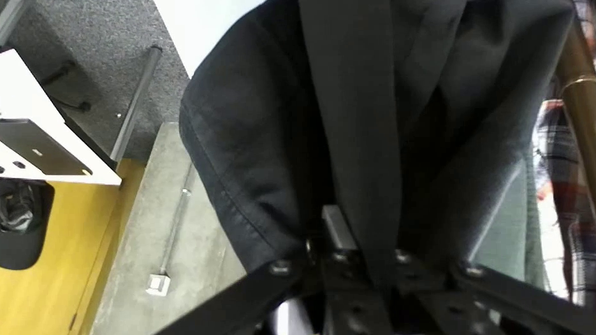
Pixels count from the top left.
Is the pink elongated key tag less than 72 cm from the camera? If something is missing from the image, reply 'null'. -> null
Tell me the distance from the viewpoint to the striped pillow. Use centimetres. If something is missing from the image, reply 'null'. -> null
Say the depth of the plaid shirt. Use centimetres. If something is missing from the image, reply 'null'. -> 55
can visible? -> Nope.
